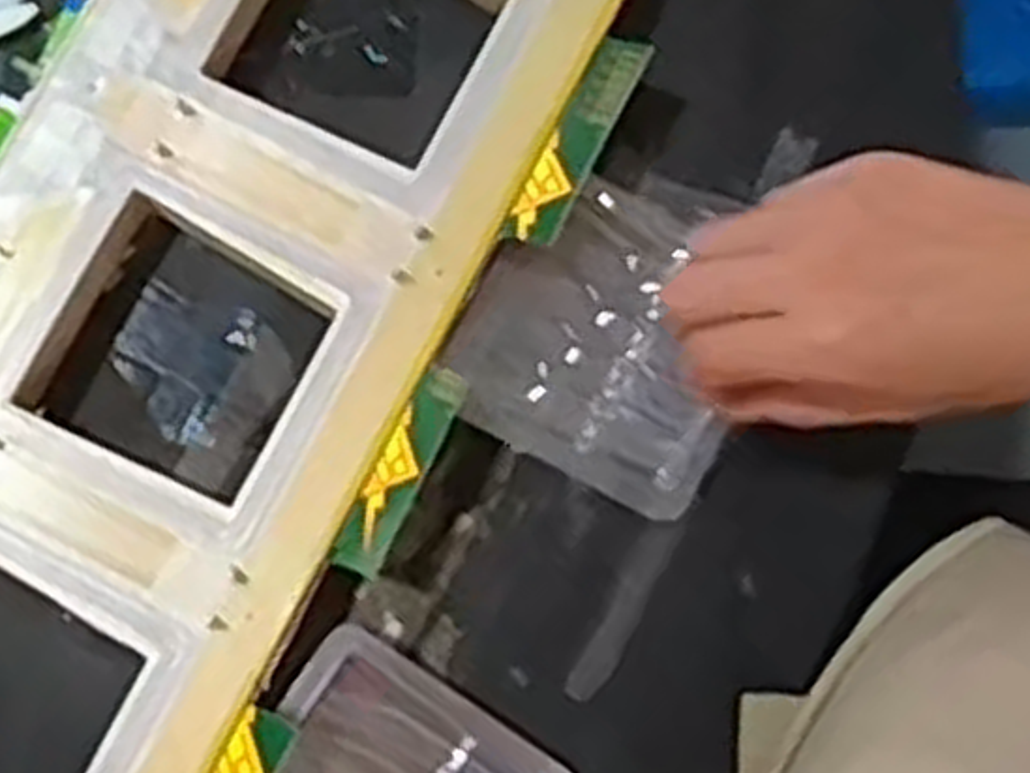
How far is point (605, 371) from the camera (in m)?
0.533
